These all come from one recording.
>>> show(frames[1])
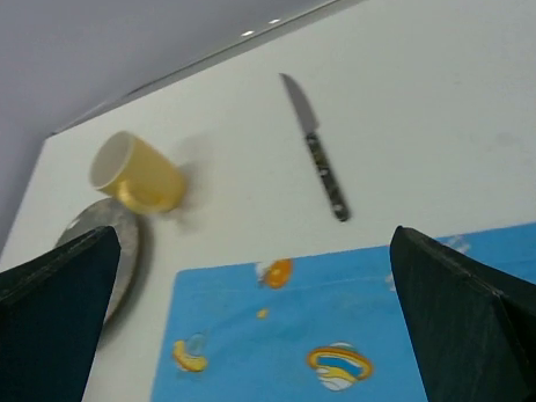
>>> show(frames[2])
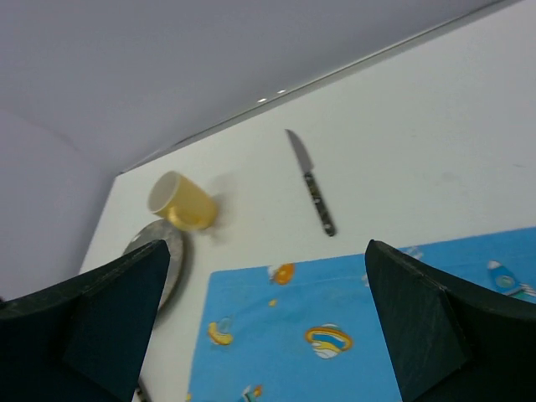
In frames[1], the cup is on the left.
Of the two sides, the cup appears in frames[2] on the left.
